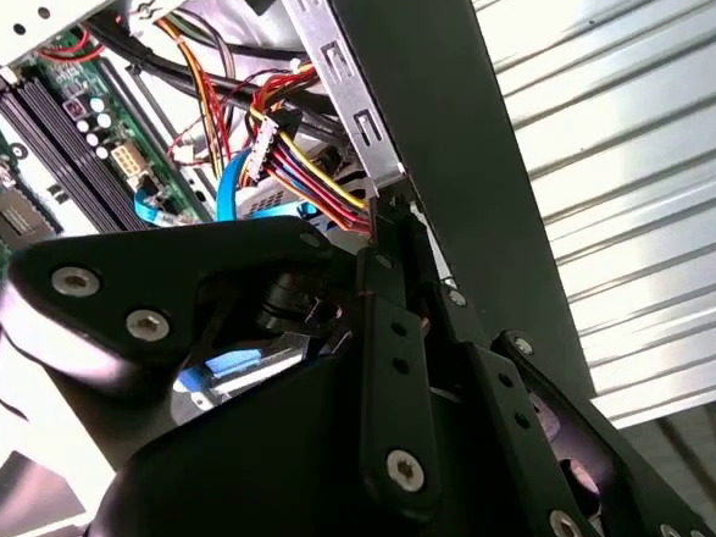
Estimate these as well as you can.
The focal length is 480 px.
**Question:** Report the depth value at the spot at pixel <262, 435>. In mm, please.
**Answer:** 69 millimeters

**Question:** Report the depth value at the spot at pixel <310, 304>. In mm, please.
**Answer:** 117 millimeters

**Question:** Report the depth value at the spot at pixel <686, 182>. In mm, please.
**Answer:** 351 millimeters

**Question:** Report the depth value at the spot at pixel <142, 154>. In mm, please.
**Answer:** 317 millimeters

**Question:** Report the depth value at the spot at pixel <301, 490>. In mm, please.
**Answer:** 65 millimeters

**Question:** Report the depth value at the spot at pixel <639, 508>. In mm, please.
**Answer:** 85 millimeters

